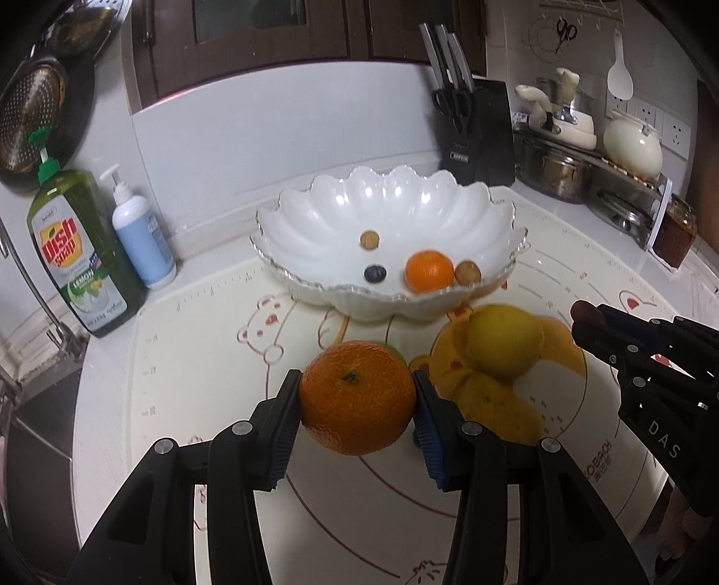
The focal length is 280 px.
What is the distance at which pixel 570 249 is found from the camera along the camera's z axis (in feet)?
1.05

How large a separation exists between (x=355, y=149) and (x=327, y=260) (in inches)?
9.67

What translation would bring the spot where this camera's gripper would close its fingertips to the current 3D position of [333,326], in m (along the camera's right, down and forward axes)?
(-0.020, -0.016, 0.120)

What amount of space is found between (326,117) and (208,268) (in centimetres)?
29.3

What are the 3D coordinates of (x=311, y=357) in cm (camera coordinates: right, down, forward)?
(-3.8, 4.3, 22.7)

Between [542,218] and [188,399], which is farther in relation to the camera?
[542,218]

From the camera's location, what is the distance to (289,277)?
19.6 cm

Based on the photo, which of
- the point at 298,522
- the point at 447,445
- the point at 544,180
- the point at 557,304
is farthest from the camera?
the point at 544,180

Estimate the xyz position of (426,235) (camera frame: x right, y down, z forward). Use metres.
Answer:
(0.090, -0.091, 0.341)

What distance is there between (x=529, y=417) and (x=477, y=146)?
0.44 m

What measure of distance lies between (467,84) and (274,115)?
30.5 centimetres

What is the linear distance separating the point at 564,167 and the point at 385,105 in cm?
39.3

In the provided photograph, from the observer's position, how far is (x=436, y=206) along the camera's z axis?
35.4cm

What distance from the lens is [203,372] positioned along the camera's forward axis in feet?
0.72

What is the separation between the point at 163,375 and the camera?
0.22 meters

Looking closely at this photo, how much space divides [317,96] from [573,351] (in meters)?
0.47

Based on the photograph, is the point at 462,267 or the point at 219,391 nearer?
the point at 219,391

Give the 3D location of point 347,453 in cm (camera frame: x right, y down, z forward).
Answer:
(-0.3, 5.6, 9.5)

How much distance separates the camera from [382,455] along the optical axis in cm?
16.4

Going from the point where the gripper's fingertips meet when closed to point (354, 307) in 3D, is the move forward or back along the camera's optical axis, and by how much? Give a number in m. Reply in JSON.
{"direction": "forward", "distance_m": 0.065}

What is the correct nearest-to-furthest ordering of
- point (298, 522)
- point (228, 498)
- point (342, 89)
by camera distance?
point (228, 498), point (298, 522), point (342, 89)

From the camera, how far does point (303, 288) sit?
0.675ft

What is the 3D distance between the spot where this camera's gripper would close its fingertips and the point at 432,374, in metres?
0.10

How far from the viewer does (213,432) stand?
179 millimetres

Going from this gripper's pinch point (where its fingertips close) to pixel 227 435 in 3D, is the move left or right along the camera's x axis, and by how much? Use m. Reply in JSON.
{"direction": "left", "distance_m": 0.038}

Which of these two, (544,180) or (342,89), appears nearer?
(342,89)

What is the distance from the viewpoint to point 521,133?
452 mm
